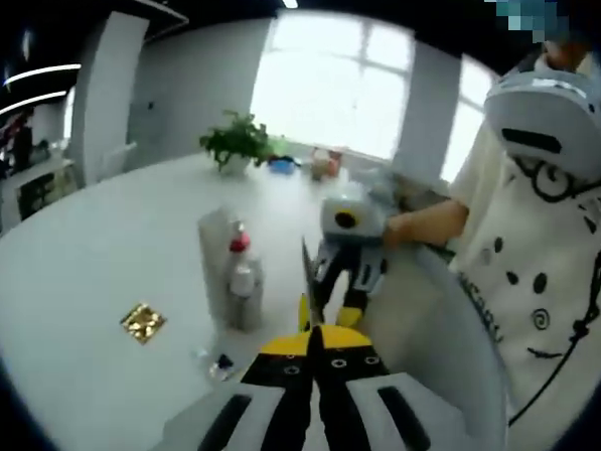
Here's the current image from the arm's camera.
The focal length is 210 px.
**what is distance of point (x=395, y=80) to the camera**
approximately 1.88 metres

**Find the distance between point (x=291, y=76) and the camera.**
approximately 2.06 metres

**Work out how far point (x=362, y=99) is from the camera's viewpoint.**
approximately 2.06 metres

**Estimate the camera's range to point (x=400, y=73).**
approximately 1.83 metres

